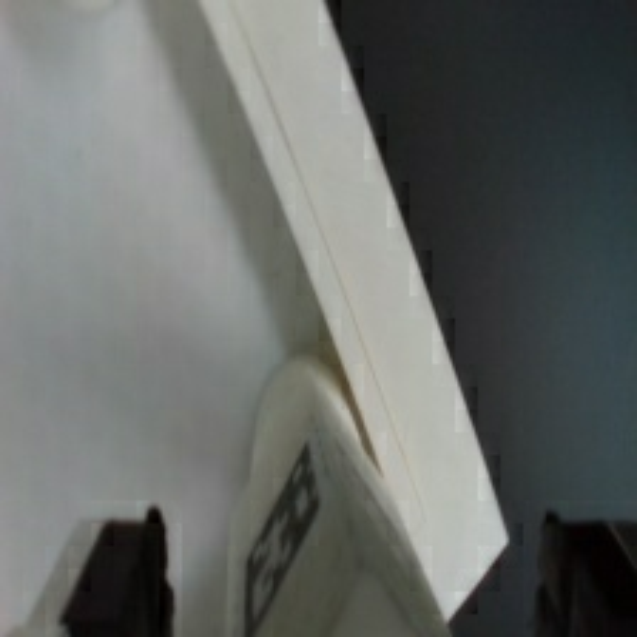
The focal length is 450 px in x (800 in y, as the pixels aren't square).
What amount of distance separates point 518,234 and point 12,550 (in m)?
0.183

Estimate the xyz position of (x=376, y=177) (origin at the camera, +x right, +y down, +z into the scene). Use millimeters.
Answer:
(15, -21, 124)

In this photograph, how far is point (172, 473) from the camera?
0.497 feet

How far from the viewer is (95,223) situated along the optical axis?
0.143 meters

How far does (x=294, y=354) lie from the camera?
153 mm

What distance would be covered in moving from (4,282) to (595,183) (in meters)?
0.201

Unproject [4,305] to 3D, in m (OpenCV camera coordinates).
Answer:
(-0.101, -0.001, 0.142)

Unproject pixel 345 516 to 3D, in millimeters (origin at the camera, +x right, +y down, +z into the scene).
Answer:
(4, 20, 77)

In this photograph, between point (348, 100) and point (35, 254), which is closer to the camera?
point (348, 100)

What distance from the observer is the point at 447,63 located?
0.154 metres

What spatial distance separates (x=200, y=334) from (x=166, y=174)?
0.031 m

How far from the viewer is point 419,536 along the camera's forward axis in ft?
0.443

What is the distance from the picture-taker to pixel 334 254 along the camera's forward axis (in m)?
0.125

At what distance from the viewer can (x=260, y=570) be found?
0.303 feet

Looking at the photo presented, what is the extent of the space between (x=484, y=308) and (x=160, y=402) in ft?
0.375

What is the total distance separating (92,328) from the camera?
145 millimetres

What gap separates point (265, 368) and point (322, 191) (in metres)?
0.045

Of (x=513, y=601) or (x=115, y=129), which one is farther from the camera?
(x=513, y=601)

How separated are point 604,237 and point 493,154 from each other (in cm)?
4.7

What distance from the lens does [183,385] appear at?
5.89 inches

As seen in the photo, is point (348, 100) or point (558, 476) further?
point (558, 476)

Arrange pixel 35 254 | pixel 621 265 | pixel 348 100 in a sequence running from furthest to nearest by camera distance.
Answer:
pixel 621 265
pixel 35 254
pixel 348 100

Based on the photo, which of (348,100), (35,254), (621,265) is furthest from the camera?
(621,265)
